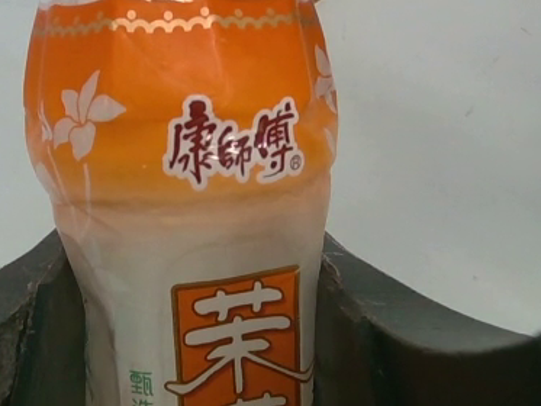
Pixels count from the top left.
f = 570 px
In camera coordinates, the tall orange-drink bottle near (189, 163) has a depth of 0.08 metres.
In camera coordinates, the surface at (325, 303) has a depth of 0.10 metres.
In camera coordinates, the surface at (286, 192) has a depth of 0.09 metres.
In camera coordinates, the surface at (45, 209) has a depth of 0.49 metres.
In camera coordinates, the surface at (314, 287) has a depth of 0.11 metres.
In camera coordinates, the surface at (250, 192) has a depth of 0.09 metres.
